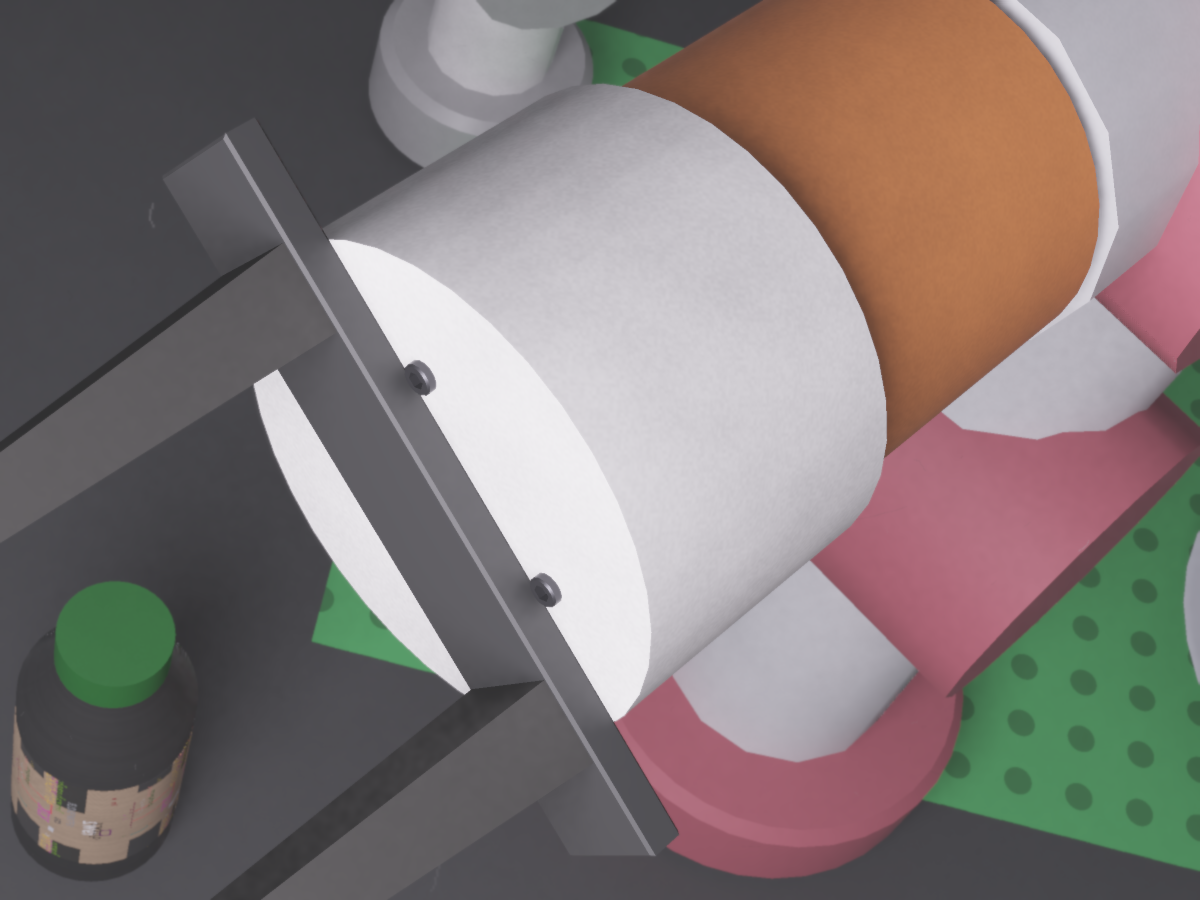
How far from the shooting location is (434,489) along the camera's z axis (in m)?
0.300

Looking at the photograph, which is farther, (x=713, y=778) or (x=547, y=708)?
(x=713, y=778)

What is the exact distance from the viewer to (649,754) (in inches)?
26.54

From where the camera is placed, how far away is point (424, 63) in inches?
31.34

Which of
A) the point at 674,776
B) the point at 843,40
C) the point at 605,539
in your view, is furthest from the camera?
the point at 674,776

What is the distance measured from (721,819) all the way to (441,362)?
0.402m

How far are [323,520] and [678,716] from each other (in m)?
0.356

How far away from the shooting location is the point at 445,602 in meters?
0.314

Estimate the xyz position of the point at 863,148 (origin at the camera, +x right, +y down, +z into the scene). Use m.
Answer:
(0.038, -0.044, 0.321)

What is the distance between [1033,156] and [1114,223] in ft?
0.081

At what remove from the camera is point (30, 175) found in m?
0.772

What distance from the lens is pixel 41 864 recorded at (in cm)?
64.6

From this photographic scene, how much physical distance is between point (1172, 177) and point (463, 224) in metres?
0.133

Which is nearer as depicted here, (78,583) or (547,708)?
(547,708)

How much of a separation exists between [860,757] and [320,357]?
1.382ft

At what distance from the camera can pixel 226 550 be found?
71.5 cm

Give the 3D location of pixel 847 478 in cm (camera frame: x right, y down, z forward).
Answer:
(3.5, 0.4, 31.4)

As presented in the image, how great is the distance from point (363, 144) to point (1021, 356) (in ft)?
1.174

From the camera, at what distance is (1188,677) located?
78.1 cm

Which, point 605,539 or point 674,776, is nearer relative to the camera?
point 605,539

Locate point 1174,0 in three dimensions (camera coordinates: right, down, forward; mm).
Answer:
(93, -73, 359)

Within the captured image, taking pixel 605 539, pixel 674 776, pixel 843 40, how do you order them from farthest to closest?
pixel 674 776 > pixel 843 40 > pixel 605 539

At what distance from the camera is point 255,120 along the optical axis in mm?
293
